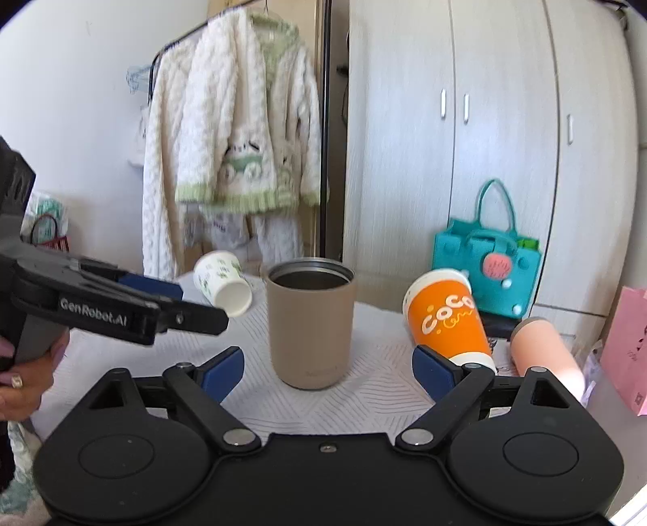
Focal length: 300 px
Report the depth value at the surface at <343, 54>.
Answer: 103.5cm
Distance of the surface at <370, 68> from the lens?
Answer: 79.1cm
quick check: the surface at <204, 289> or the surface at <344, 69> closer to cam?
Answer: the surface at <204, 289>
Which is farther away in this picture, the surface at <462, 64> or the surface at <336, 63>?
Answer: the surface at <336, 63>
Tell me the distance between the camera and the surface at <497, 187>.
Answer: 77.1cm
Estimate the distance that separates the surface at <497, 187> and the surface at <343, 54>.
Answer: 87.4cm
